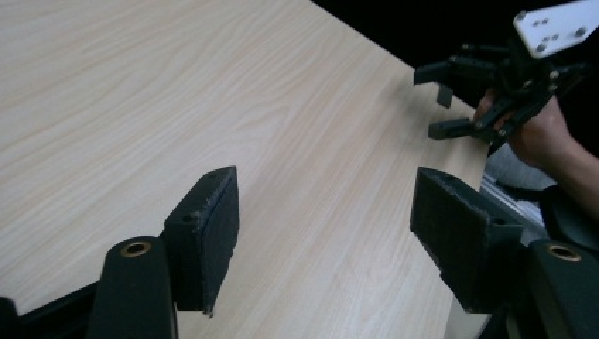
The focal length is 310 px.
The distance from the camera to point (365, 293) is 256 millimetres.
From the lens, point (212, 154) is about 281 millimetres away.
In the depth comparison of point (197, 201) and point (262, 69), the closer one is point (197, 201).
